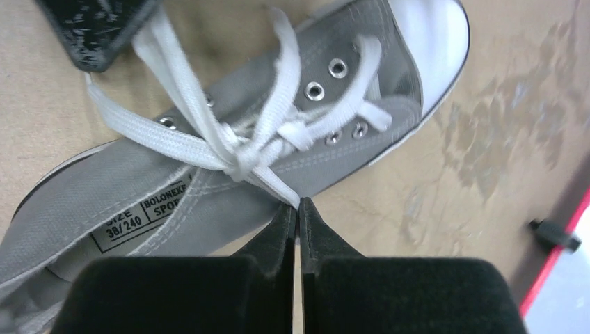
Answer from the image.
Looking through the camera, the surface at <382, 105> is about 14.5cm away.
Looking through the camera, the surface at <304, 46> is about 13.5cm away.
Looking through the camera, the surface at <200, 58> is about 15.7cm away.
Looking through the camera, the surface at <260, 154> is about 11.3cm away.
